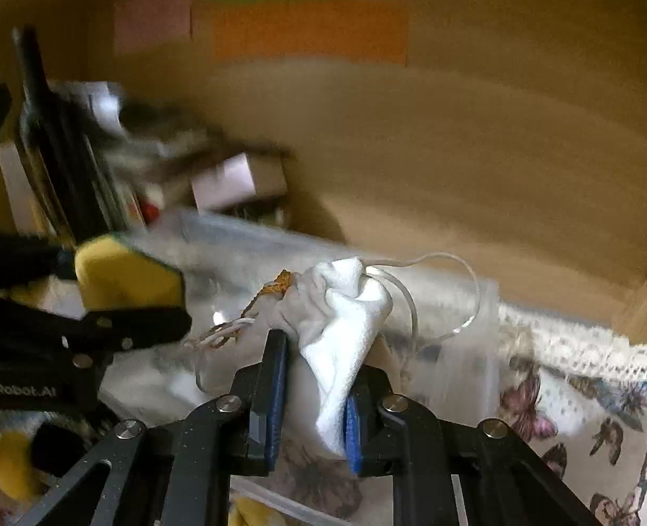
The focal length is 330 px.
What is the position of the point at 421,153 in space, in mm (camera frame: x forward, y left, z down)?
(285, -93, -102)

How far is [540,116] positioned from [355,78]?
173mm

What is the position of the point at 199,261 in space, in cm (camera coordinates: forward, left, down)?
(29.2, 11.7, -0.2)

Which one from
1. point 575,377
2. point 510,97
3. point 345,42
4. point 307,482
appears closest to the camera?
point 307,482

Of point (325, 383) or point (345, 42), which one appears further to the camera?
point (345, 42)

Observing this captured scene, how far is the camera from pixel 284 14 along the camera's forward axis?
245mm

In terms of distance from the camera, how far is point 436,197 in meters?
0.303

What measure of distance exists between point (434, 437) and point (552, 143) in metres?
0.284

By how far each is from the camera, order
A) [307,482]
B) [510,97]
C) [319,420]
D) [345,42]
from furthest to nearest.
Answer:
[345,42]
[510,97]
[307,482]
[319,420]

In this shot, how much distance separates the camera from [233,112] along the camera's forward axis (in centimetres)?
32.6

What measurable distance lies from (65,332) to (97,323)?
14mm

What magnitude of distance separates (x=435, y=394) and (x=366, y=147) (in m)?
0.228

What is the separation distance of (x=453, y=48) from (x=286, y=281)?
9.56 inches

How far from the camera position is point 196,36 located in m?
0.281

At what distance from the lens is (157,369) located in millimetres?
209

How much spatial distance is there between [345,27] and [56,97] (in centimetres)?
28.3

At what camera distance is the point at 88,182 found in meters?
0.261

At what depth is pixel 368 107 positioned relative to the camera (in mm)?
277

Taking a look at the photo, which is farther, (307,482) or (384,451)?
(307,482)

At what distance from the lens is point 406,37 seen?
8.90 inches

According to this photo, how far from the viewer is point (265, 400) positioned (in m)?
0.078

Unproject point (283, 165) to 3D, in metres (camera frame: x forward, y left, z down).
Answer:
(0.342, 0.043, -0.106)

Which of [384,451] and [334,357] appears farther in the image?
[334,357]
